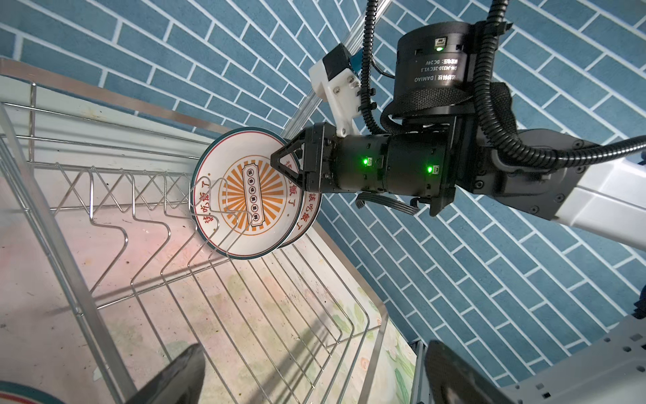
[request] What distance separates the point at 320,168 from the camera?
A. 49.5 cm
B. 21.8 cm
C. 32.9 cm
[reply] B
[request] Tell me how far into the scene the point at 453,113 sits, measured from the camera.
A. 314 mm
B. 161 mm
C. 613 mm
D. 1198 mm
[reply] B
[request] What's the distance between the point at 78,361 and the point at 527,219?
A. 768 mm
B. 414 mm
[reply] A
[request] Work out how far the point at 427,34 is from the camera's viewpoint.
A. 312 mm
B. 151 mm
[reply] B
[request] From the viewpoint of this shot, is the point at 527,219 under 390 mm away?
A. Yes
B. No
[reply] B
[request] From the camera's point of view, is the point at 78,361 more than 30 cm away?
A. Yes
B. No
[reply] B
